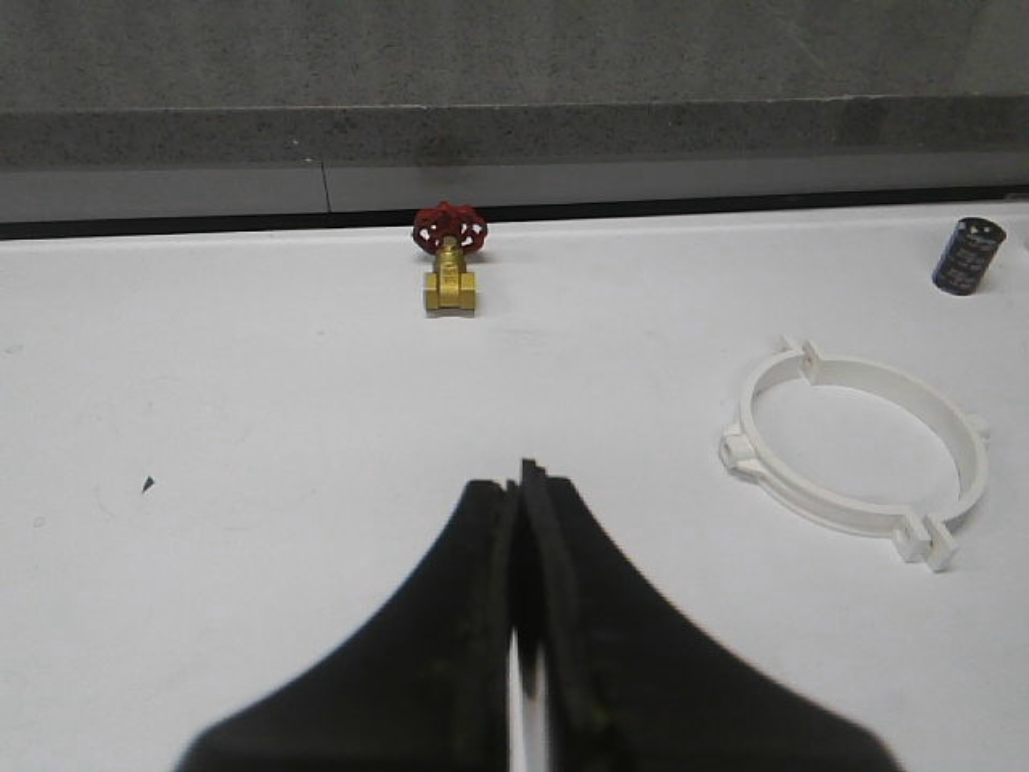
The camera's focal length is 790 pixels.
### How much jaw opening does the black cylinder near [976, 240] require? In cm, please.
2.8 cm

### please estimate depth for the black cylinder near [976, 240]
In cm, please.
51.0 cm

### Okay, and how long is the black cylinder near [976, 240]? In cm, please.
5.0 cm

